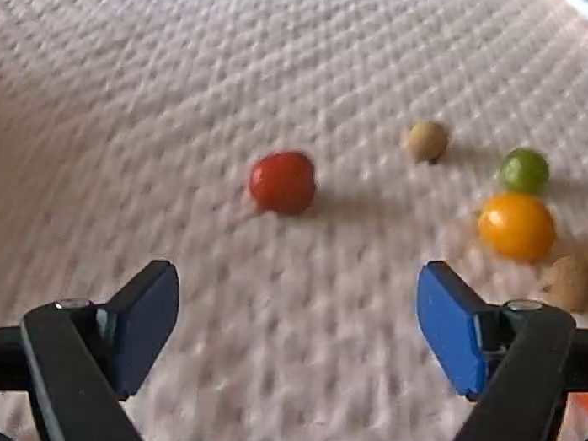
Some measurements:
If arms enter from the left and right edges of the photo and the nearer arm always does the grasp, should the left arm take the green fruit at (522, 171)? no
If a robot asked for the item further left, in the camera's view, chose wrongly, which did it take, the green fruit at (522, 171) or the red fruit at (280, 179)? the green fruit
